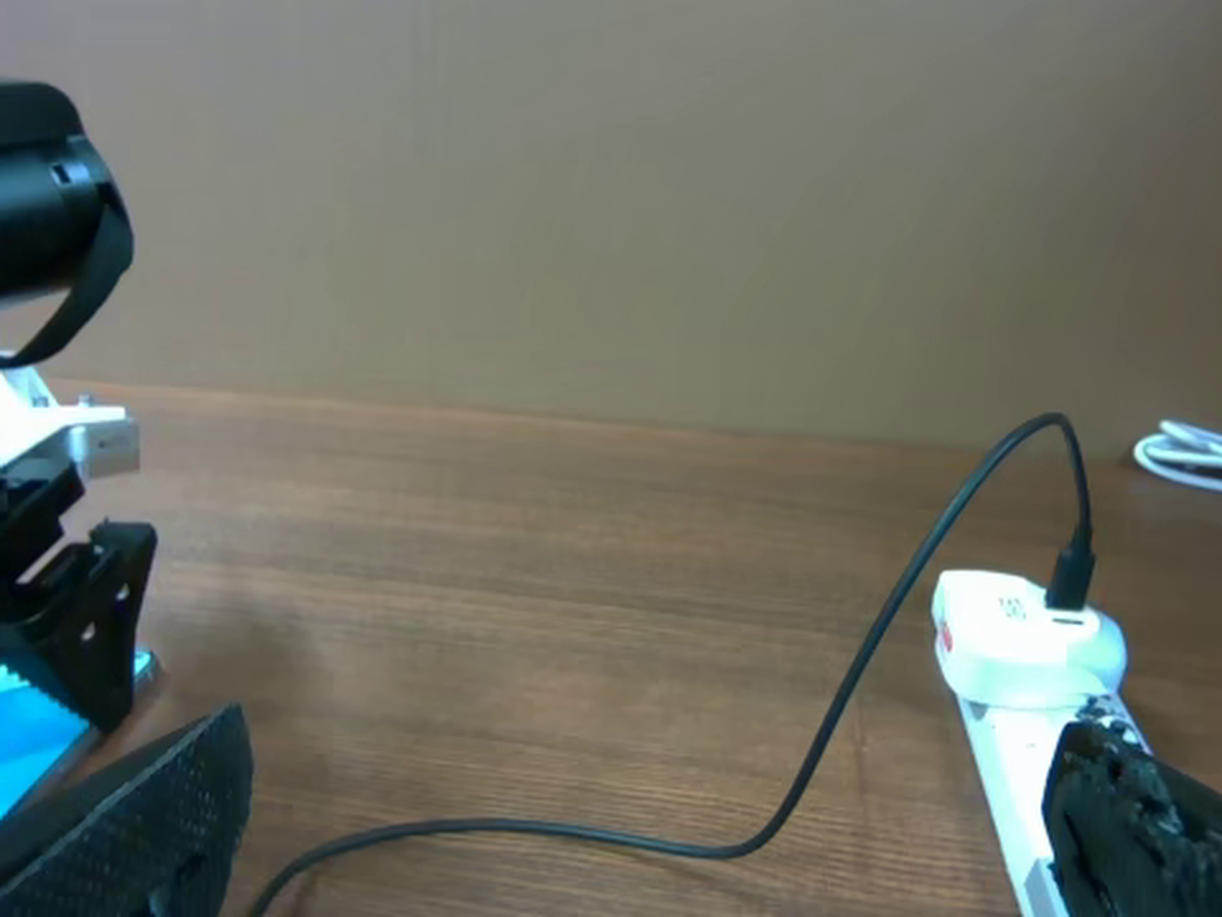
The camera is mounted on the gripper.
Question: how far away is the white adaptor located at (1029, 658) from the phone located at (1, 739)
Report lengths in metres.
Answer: The Euclidean distance from the phone located at (1, 739) to the white adaptor located at (1029, 658) measures 0.404 metres.

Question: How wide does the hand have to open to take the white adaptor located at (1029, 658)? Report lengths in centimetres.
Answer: To grasp the white adaptor located at (1029, 658), the gripper must open about 5.1 centimetres.

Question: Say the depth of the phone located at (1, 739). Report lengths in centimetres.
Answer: The phone located at (1, 739) lies at roughly 31.8 centimetres from the camera.

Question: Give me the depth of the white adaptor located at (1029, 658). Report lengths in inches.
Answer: The white adaptor located at (1029, 658) is at a depth of 12.8 inches.

